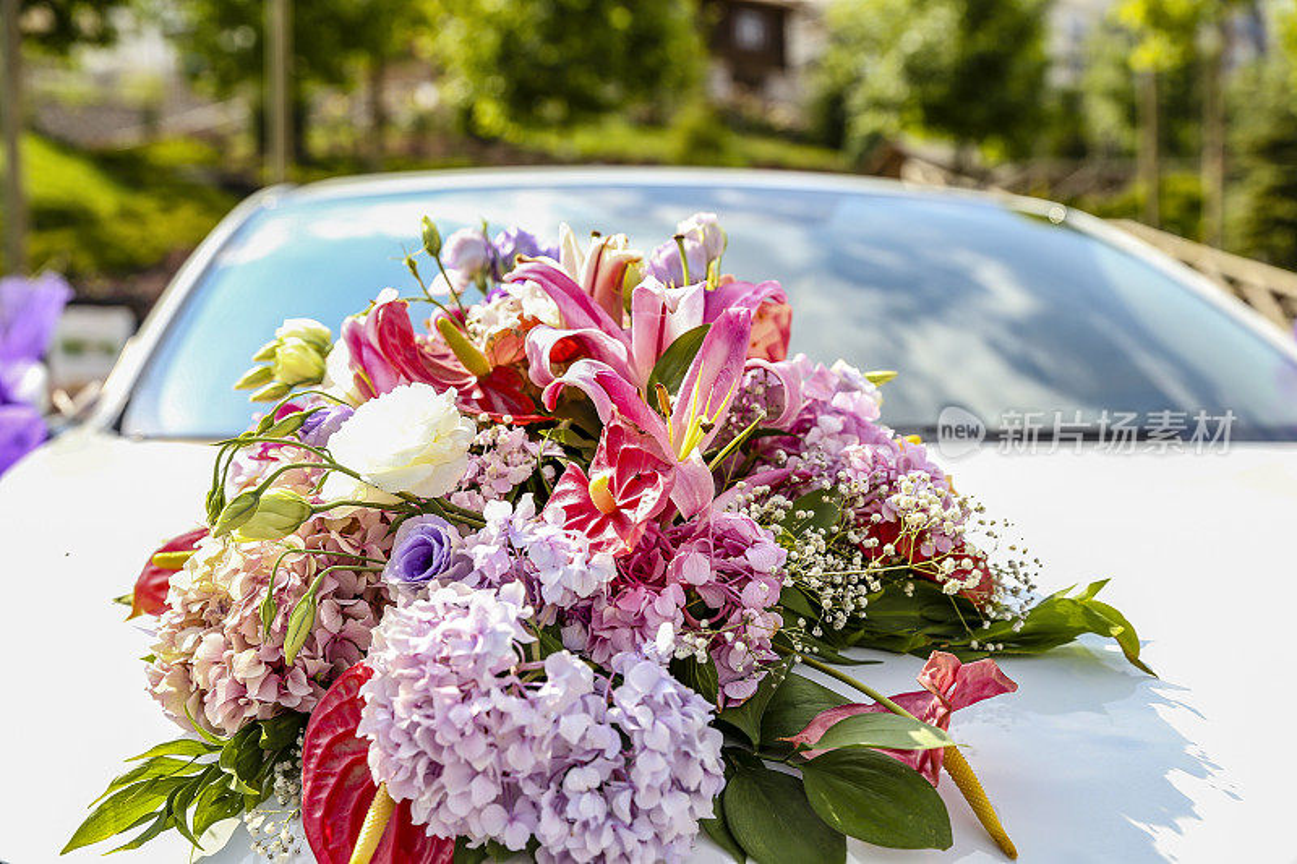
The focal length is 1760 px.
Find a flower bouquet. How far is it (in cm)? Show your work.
Pixel: (569, 579)
Edge pixels: (132, 603), (1096, 587)
Span in the image = √((1096 - 132)² + (603 - 587)²) = 964 px
Actual span ≈ 54.4 cm
Depth = focal length · actual span / span in the image = 1760 · 54.4 / 964 = 99.3 cm
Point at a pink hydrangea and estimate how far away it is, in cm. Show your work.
Pixel: (235, 636)
Edge pixels: (154, 697), (388, 538)
Span in the image = √((388 - 154)² + (697 - 538)²) = 283 px
Actual span ≈ 16.0 cm
Depth = focal length · actual span / span in the image = 1760 · 16.0 / 283 = 99.5 cm
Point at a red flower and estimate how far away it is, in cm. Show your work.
Pixel: (923, 705)
Edge pixels: (803, 751), (1005, 675)
Span in the image = √((1005 - 803)² + (751 - 675)²) = 216 px
Actual span ≈ 12.3 cm
Depth = focal length · actual span / span in the image = 1760 · 12.3 / 216 = 100.2 cm
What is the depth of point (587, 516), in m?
0.992
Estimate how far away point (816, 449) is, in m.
1.127
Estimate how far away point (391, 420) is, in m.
0.970
